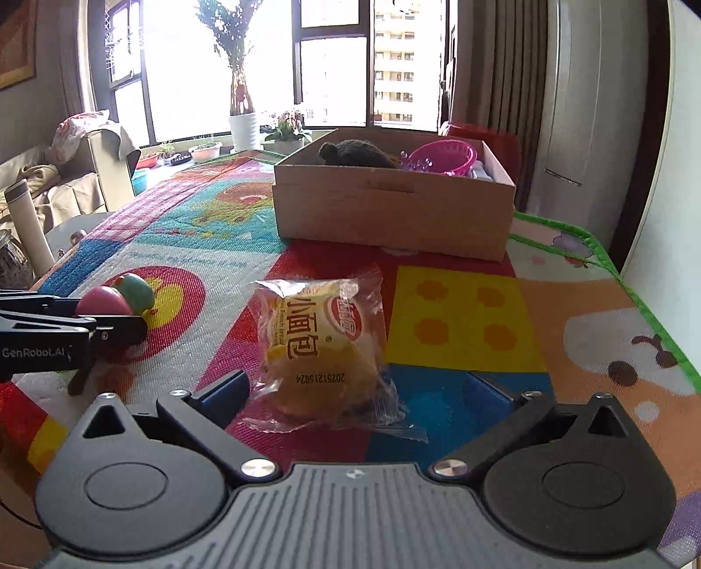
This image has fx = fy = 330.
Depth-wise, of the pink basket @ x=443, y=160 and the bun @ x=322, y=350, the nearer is the bun.
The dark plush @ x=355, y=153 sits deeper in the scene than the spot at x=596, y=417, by 21.6 cm.
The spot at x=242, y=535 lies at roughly 3.8 cm from the camera.
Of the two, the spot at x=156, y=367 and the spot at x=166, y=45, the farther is the spot at x=166, y=45.
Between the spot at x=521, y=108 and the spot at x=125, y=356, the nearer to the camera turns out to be the spot at x=125, y=356.
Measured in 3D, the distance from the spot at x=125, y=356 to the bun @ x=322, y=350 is 14.4 cm.
